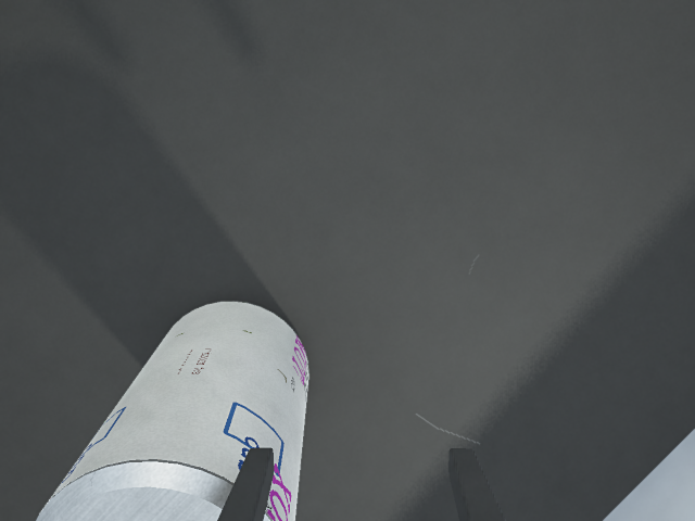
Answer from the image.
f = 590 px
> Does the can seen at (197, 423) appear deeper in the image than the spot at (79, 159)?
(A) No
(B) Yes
A
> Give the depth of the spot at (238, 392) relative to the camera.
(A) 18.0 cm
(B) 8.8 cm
A
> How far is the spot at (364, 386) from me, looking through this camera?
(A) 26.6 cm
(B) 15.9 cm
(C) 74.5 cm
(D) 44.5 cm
A
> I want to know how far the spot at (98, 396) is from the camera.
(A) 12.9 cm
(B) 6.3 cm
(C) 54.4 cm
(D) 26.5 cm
D
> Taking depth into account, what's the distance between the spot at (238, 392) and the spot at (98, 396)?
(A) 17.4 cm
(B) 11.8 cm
B
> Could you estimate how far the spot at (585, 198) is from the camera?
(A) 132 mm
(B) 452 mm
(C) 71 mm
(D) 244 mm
D
